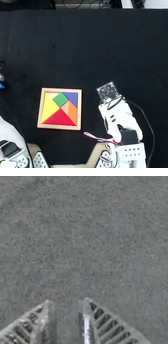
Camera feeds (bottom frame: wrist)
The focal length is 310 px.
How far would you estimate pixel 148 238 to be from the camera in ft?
0.694

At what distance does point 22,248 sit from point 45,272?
19mm

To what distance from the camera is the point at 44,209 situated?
0.636 feet

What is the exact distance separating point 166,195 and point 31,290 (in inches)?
4.89

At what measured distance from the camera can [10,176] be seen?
195mm

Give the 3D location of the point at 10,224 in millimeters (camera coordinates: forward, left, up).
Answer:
(183, 43, 21)

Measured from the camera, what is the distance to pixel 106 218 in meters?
0.206

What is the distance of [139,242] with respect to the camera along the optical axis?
0.684ft

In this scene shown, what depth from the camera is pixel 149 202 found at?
0.224 meters

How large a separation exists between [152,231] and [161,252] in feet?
0.052

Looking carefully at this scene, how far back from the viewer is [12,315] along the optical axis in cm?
16.4

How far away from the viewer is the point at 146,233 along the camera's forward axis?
8.38 inches

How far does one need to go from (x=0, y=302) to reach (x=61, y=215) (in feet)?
0.216

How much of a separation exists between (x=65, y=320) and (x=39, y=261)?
0.037m

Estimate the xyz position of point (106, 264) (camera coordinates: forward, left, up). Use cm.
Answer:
(19.4, -1.4, -0.3)

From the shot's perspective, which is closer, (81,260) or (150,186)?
(81,260)

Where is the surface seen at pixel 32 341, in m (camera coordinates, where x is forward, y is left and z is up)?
(0.102, 0.017, -0.027)

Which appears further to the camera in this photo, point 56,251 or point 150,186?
point 150,186

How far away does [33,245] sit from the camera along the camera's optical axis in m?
0.182
